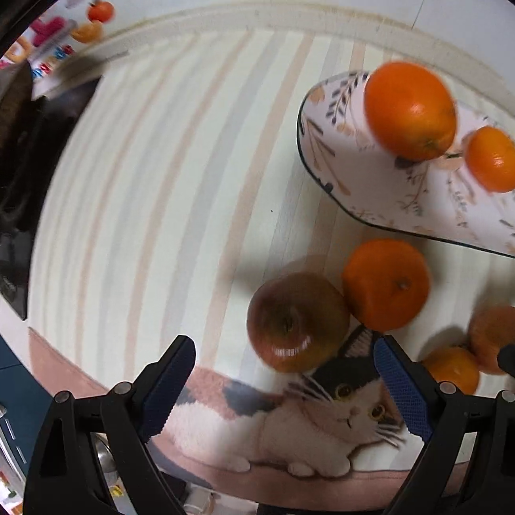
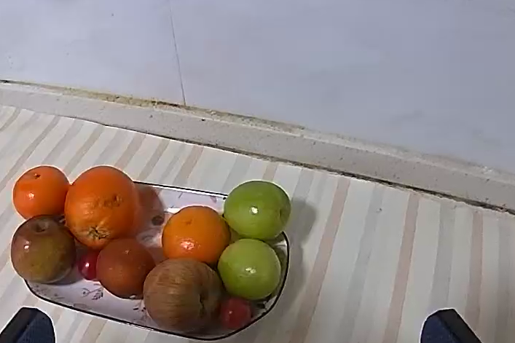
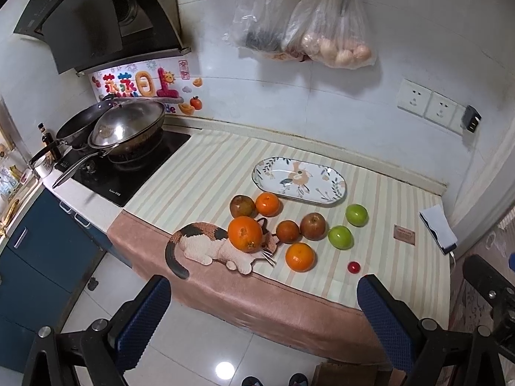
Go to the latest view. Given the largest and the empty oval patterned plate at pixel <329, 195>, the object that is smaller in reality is the largest.
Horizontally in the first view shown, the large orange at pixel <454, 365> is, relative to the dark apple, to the right.
